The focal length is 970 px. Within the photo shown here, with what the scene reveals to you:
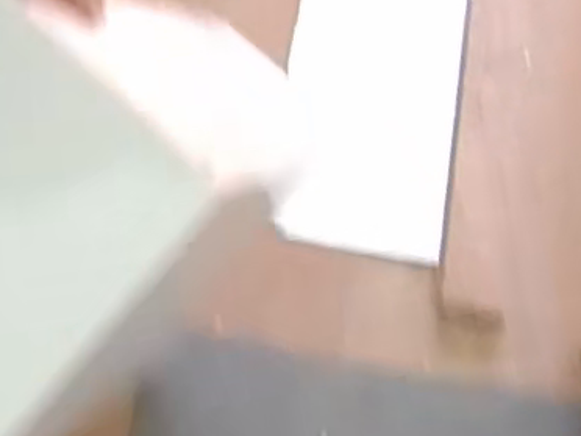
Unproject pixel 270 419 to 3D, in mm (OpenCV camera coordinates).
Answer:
(-20, 192, 946)

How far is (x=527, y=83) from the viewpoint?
1.016 m

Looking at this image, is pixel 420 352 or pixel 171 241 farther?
pixel 420 352

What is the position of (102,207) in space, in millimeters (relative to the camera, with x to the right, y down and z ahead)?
(-79, -5, 402)

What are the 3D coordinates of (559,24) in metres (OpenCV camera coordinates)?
(0.285, -0.206, 1.031)

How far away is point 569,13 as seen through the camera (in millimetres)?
1034

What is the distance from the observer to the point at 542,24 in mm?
1028

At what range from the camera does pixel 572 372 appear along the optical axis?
2.998 ft

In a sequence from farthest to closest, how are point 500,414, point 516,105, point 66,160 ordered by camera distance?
point 516,105
point 500,414
point 66,160

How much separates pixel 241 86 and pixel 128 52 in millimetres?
164

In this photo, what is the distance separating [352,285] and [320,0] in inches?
12.23

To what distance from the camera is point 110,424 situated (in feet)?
3.051

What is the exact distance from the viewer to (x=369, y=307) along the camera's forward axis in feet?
3.095

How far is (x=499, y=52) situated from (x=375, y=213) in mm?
221

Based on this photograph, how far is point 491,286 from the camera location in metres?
0.942

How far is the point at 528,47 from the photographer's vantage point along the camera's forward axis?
1.023 metres

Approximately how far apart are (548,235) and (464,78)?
0.179 metres

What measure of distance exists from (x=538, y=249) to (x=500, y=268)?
0.046m

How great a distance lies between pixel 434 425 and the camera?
3.044 feet

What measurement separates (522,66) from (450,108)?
0.312 ft

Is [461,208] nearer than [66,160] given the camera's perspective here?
No

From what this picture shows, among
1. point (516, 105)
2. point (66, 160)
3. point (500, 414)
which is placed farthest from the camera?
point (516, 105)

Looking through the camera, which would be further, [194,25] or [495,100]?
[495,100]
